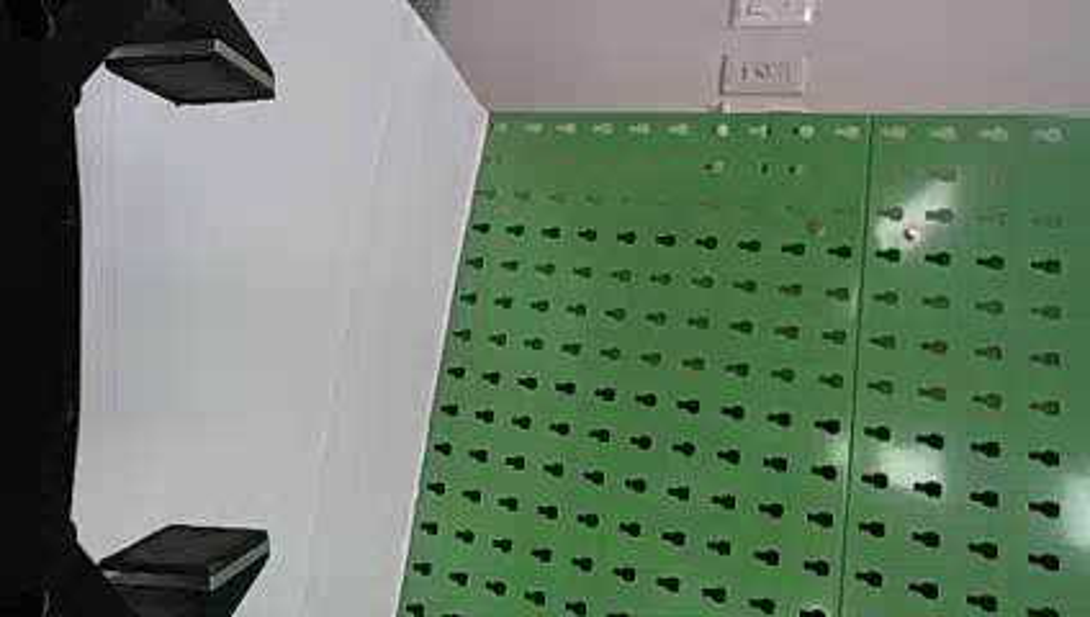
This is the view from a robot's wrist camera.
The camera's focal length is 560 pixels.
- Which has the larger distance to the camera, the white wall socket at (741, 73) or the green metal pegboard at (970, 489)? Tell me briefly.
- The white wall socket, it's more distant.
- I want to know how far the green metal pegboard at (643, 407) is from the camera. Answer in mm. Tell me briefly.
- Approximately 659 millimeters.
